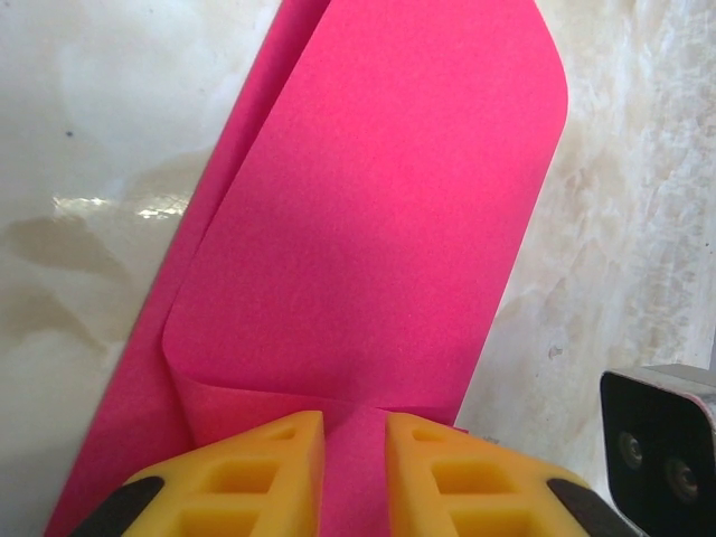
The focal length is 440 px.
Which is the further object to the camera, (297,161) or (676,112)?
(676,112)

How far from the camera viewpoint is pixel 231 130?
73 mm

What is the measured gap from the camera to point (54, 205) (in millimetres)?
58

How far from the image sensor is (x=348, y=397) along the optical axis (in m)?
0.102

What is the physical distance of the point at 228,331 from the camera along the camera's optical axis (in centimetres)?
7.8

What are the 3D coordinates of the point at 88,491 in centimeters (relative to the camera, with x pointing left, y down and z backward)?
(3.9, 3.3, -6.6)

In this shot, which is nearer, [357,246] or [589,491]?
[589,491]

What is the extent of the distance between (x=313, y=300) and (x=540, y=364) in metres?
0.120

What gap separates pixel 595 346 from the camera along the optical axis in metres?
0.216

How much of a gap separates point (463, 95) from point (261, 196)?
0.216 ft

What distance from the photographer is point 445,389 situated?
12.9 centimetres

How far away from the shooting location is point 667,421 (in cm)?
9.8

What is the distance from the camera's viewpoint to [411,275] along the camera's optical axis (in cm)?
11.1

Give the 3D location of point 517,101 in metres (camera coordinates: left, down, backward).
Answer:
(-0.050, -0.052, -0.132)

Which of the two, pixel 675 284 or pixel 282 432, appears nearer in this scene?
pixel 282 432

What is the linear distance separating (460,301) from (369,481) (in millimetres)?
55

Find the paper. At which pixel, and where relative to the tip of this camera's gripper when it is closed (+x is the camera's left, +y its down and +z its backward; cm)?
(369, 224), offset (-0.3, -4.5, -0.5)

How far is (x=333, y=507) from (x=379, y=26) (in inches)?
4.31
